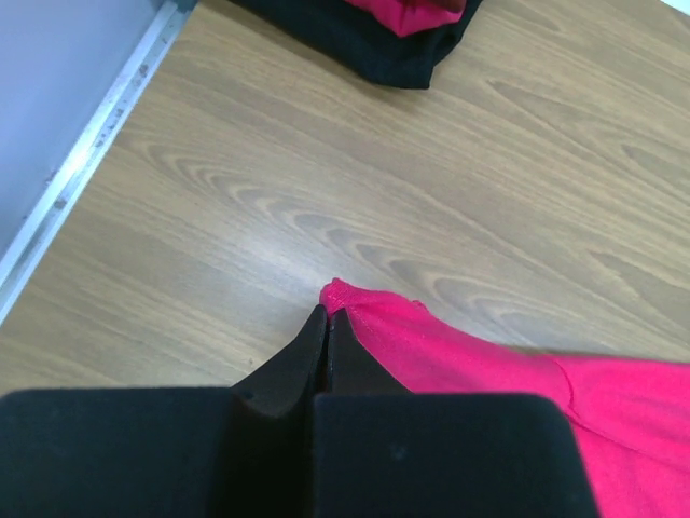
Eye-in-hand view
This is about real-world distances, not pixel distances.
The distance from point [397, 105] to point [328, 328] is 25.2 centimetres.
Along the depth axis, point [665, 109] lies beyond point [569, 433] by 31.5 centimetres.
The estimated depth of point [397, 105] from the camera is 32.4 centimetres.
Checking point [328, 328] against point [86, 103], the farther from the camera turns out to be point [86, 103].
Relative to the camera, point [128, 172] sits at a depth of 29.9 centimetres.
